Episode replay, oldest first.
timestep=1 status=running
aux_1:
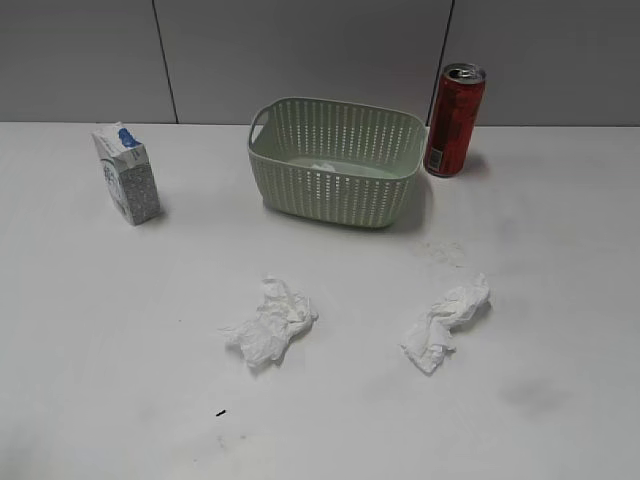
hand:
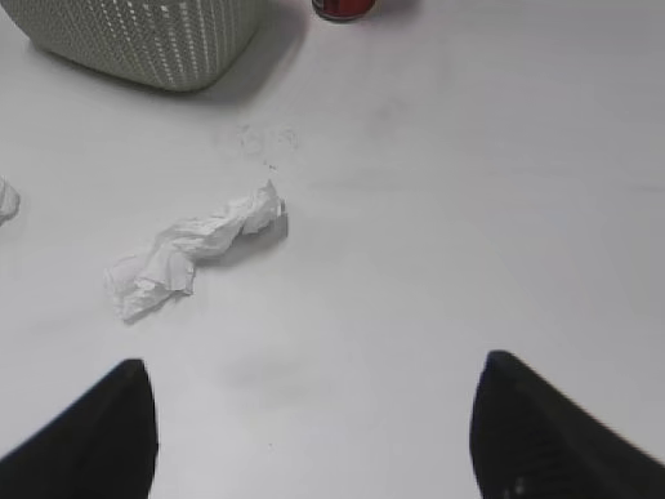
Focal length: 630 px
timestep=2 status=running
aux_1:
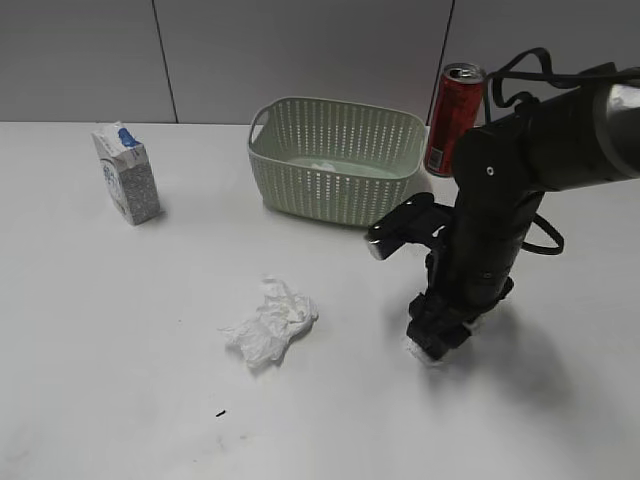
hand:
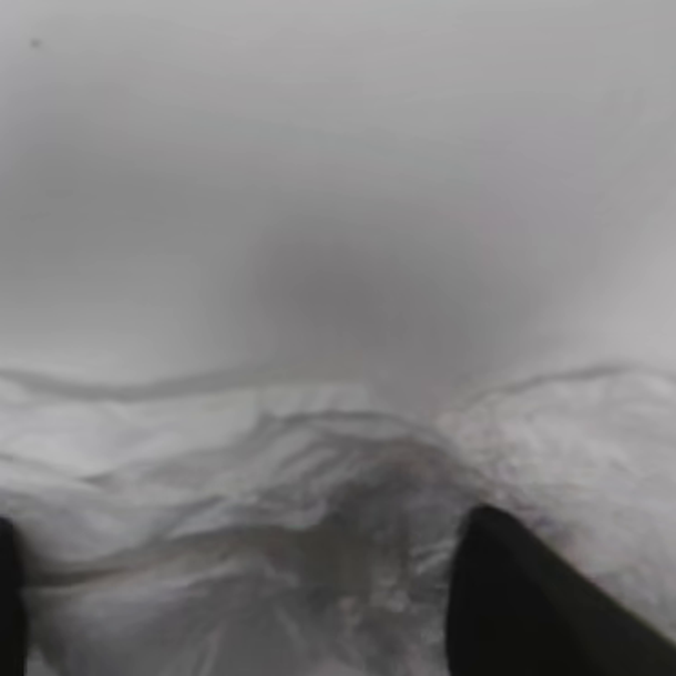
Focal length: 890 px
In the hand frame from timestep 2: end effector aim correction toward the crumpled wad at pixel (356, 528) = right 1.5 centimeters, up 0.9 centimeters
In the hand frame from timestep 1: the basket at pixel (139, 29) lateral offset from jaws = left 10.9 centimeters
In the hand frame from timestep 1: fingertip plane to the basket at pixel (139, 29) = 35.2 centimeters
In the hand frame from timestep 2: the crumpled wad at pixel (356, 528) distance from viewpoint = 11.8 centimeters
